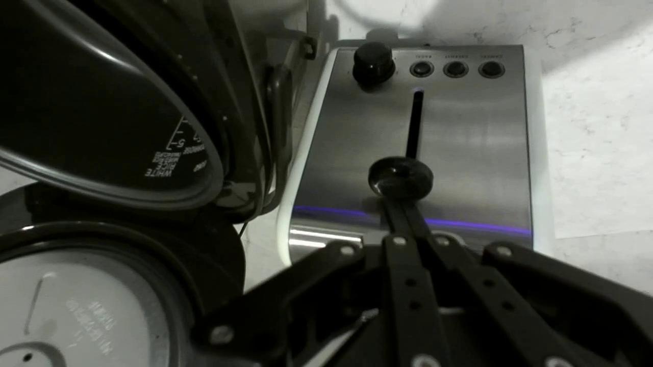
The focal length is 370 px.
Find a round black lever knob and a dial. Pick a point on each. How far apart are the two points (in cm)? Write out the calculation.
Round black lever knob: at (400, 179), depth ≈ 18.6 cm
Dial: at (373, 62), depth ≈ 25.4 cm
Difference in the image plane ≈ 8.0 cm
Depth difference = 25.4 - 18.6 = 6.8 cm
Total distance = √(difference in the image plane² + depth difference²) = √(8.0² + 6.8²) = 10.5 cm
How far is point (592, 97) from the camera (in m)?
0.311
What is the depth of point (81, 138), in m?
0.280
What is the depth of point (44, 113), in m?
0.272
